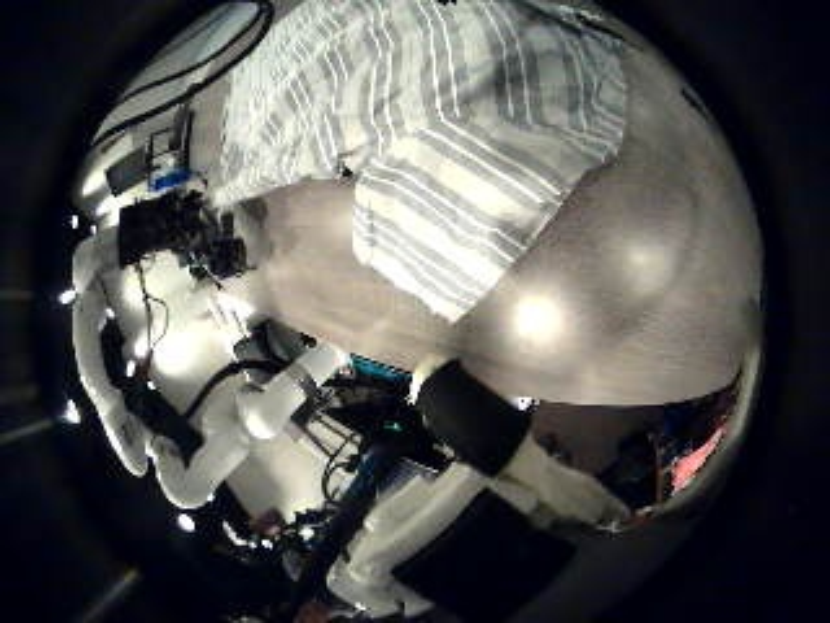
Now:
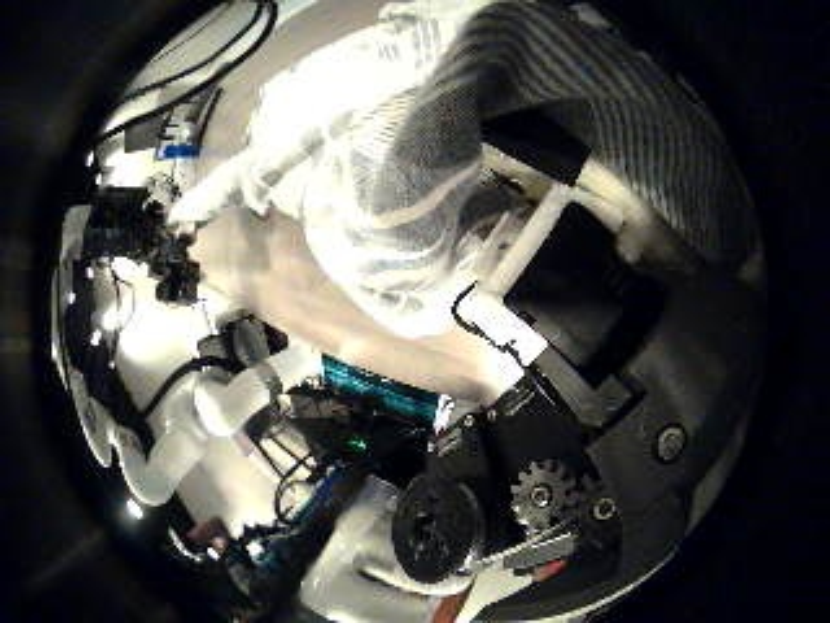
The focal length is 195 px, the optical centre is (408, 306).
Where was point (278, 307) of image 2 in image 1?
[298, 314]
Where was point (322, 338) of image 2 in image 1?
[342, 339]
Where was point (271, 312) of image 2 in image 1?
[293, 319]
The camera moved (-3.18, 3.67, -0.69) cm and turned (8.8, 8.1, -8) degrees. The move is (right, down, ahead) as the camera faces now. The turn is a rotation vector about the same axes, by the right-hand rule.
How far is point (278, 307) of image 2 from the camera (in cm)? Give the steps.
In image 1: (298, 314)
Lens distortion: too large to triangulate
Estimated depth ≈ 37.4 cm
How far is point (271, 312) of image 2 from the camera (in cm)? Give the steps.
In image 1: (293, 319)
Lens distortion: too large to triangulate
Estimated depth ≈ 39.5 cm
